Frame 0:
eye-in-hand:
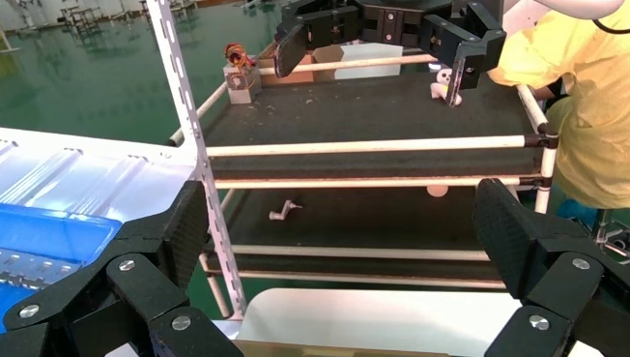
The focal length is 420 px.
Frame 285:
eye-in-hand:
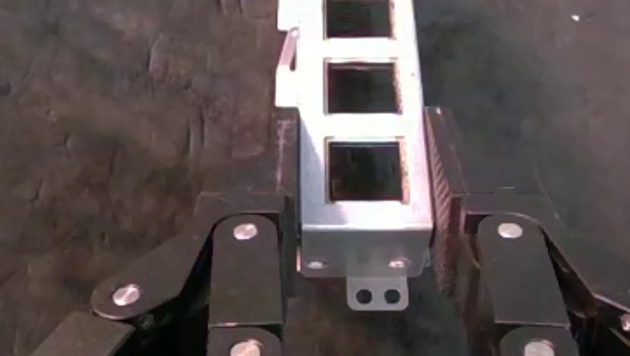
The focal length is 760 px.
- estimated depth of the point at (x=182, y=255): 0.12 m.
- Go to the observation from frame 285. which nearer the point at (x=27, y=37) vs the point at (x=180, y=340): The point at (x=180, y=340).
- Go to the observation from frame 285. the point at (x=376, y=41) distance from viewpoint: 0.17 m.
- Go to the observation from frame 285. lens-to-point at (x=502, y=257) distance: 0.11 m.
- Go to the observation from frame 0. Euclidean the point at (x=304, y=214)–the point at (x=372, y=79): 0.58 m.
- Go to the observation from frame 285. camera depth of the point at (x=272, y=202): 0.13 m.
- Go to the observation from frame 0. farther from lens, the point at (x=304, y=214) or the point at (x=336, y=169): The point at (x=304, y=214).
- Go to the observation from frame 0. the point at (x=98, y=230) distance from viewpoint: 0.44 m.
